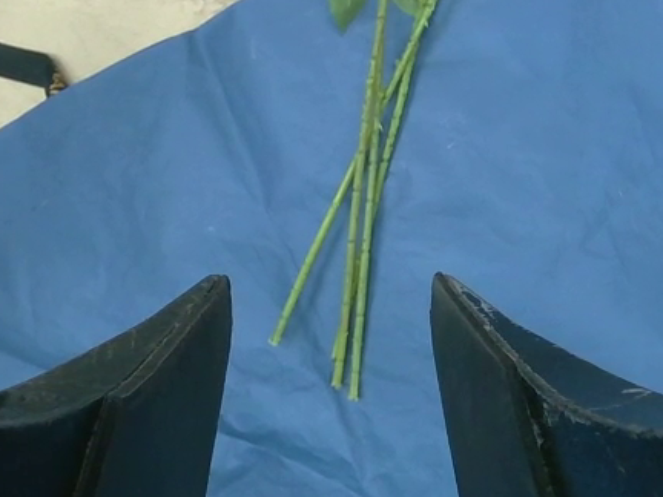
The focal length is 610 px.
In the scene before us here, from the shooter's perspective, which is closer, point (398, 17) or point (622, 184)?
point (622, 184)

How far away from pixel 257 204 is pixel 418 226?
4.08 inches

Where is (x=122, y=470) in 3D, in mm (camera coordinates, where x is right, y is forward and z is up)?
(-26, 75, -27)

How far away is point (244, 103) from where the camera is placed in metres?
0.387

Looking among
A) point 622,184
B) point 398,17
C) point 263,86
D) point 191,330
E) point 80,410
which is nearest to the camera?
point 80,410

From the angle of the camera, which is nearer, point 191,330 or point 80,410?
point 80,410

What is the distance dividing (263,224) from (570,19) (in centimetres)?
21.9

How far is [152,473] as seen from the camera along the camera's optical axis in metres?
0.088

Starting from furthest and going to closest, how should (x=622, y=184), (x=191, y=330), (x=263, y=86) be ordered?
(x=263, y=86)
(x=622, y=184)
(x=191, y=330)

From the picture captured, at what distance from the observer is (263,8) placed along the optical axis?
38.2cm

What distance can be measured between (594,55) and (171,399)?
12.66 inches

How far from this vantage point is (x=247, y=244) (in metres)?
0.387

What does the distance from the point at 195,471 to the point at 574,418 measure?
2.99 inches

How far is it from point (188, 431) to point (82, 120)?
353 millimetres

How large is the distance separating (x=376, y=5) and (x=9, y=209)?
291 mm

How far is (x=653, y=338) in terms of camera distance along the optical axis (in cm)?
32.5

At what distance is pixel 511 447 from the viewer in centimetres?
8.1

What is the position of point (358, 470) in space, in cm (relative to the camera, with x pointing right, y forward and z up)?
(1.6, 36.9, -13.3)

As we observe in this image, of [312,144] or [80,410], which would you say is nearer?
[80,410]

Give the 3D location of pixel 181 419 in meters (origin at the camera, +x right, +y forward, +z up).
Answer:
(-0.025, 0.102, -0.028)

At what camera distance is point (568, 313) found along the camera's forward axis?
33.7 cm

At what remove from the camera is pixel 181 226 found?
396 millimetres

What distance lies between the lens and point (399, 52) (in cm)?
35.8
